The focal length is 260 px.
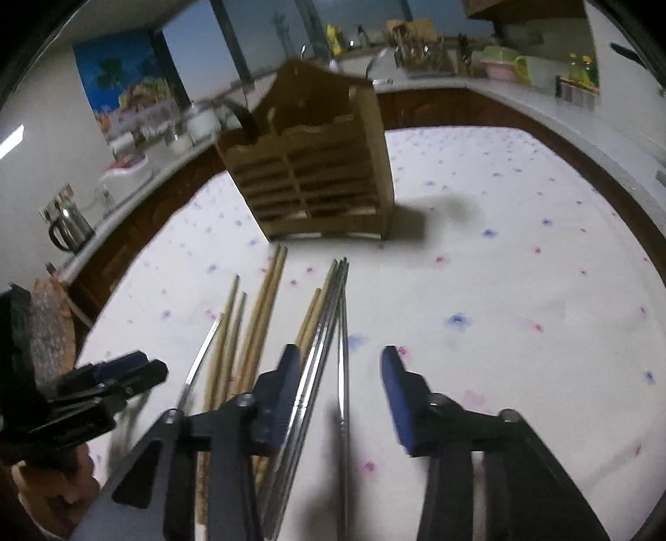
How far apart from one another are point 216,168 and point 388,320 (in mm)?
1580

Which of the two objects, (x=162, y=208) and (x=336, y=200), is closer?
(x=336, y=200)

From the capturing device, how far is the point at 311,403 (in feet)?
0.49

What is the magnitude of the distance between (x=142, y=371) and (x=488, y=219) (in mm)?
323

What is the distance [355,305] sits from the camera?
0.19 metres

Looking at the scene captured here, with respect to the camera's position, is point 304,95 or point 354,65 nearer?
point 304,95

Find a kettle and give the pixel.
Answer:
(68, 227)

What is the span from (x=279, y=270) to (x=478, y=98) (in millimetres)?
1070

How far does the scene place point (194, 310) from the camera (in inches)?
9.59

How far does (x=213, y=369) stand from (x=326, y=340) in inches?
3.82

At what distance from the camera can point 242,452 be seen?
0.05m

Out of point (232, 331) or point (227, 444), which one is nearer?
point (227, 444)

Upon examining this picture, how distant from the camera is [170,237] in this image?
16.04 inches

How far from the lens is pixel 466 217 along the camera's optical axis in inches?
8.88

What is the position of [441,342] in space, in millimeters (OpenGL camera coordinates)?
(66, -37, -153)

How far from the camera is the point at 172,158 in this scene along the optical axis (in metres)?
1.36

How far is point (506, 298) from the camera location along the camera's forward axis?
0.16 m

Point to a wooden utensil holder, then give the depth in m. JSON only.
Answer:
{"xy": [316, 179], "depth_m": 0.209}

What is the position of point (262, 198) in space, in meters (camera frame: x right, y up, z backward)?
(-0.078, 0.089, -0.243)
